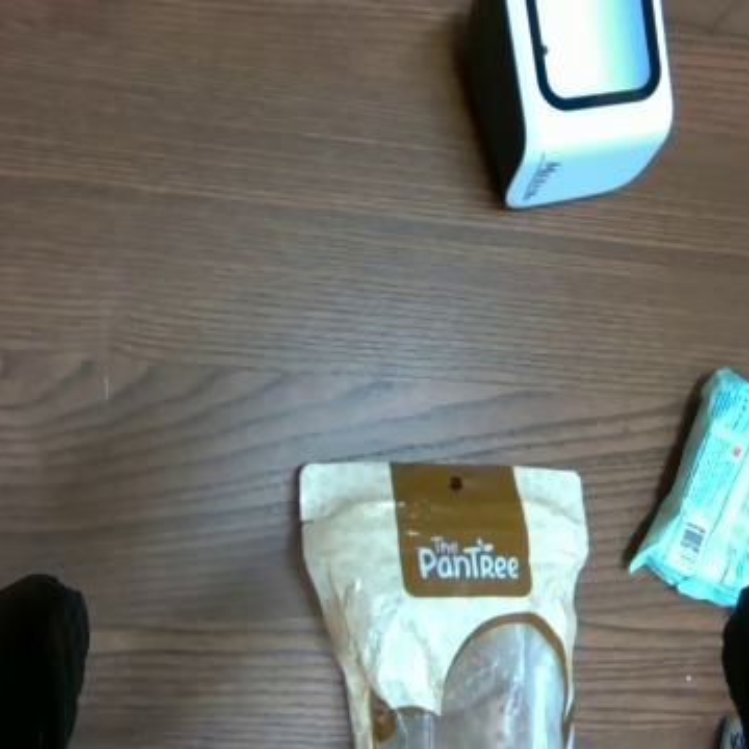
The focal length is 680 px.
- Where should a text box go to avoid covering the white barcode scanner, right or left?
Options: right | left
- left
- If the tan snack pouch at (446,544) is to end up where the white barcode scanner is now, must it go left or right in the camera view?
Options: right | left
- right
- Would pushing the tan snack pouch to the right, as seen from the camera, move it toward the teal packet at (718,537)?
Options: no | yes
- yes
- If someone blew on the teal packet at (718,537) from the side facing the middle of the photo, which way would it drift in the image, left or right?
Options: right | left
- right
